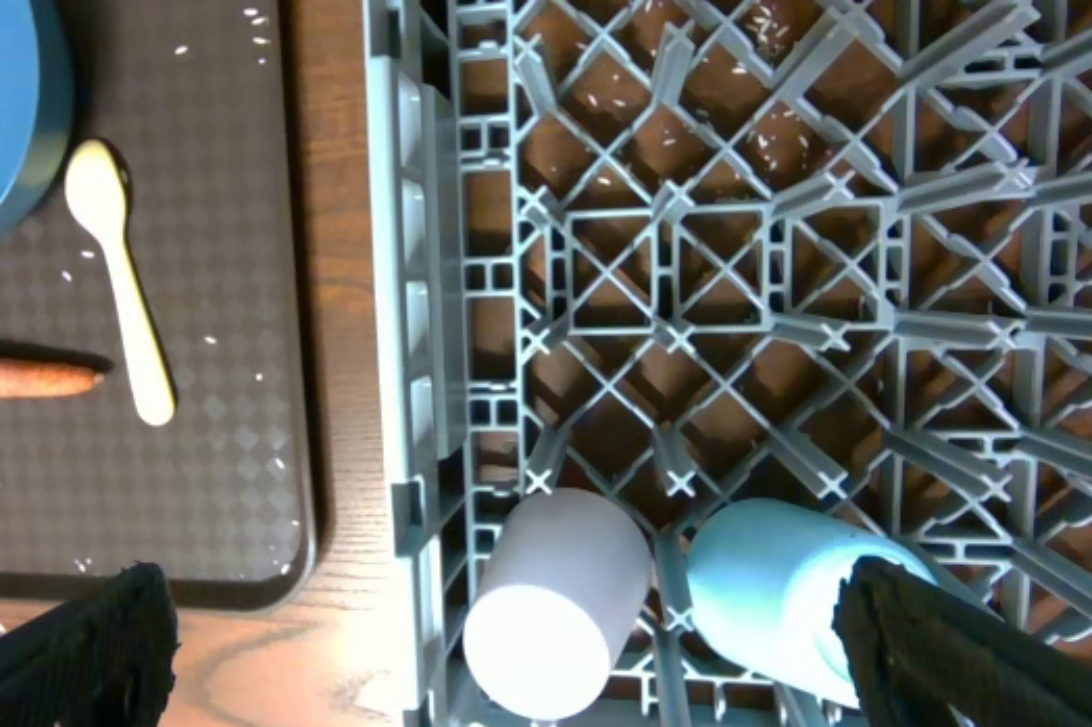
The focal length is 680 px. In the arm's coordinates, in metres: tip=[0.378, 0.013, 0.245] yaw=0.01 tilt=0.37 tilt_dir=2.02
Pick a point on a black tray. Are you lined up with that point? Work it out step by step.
Black tray: pixel (48, 490)
Going straight down, the gripper lands at: (577, 397)
Gap right in the picture ≈ -0.317 m
Gap up in the picture ≈ -0.067 m
Picture right, in the arm's axes = (cos(yaw), sin(yaw)) = (cos(0.01), sin(0.01)) = (1.000, 0.010)
Picture up, in the arm's axes = (-sin(yaw), cos(yaw)) = (-0.010, 1.000)
Move = gap right × picture right + gap up × picture up = -0.317 × (1.000, 0.010) + (-0.067) × (-0.010, 1.000) = (-0.316, -0.070) m
New position = tip + move = (0.378, 0.013) + (-0.316, -0.070) = (0.062, -0.057) m
Distance to move = √((-0.316)² + (-0.070)²) = 0.324 m
Lined up (within 0.02 m)? 0.324 ≥ 0.02, so no
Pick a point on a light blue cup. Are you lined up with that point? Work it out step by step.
Light blue cup: pixel (776, 553)
Going straight down, the gripper lands at: (577, 397)
Gap right in the picture ≈ 0.078 m
Gap up in the picture ≈ -0.046 m
Picture right, in the arm's axes = (cos(yaw), sin(yaw)) = (cos(0.01), sin(0.01)) = (1.000, 0.010)
Picture up, in the arm's axes = (-sin(yaw), cos(yaw)) = (-0.010, 1.000)
Move = gap right × picture right + gap up × picture up = 0.078 × (1.000, 0.010) + (-0.046) × (-0.010, 1.000) = (0.078, -0.045) m
New position = tip + move = (0.378, 0.013) + (0.078, -0.045) = (0.456, -0.032) m
Distance to move = √(0.078² + (-0.045)²) = 0.090 m
Lined up (within 0.02 m)? 0.090 ≥ 0.02, so no
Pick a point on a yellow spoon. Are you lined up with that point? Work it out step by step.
Yellow spoon: pixel (94, 190)
Going straight down, the gripper lands at: (577, 397)
Gap right in the picture ≈ -0.263 m
Gap up in the picture ≈ 0.108 m
Picture right, in the arm's axes = (cos(yaw), sin(yaw)) = (cos(0.01), sin(0.01)) = (1.000, 0.010)
Picture up, in the arm's axes = (-sin(yaw), cos(yaw)) = (-0.010, 1.000)
Move = gap right × picture right + gap up × picture up = -0.263 × (1.000, 0.010) + 0.108 × (-0.010, 1.000) = (-0.264, 0.105) m
New position = tip + move = (0.378, 0.013) + (-0.264, 0.105) = (0.114, 0.118) m
Distance to move = √((-0.264)² + 0.105²) = 0.284 m
Lined up (within 0.02 m)? 0.284 ≥ 0.02, so no
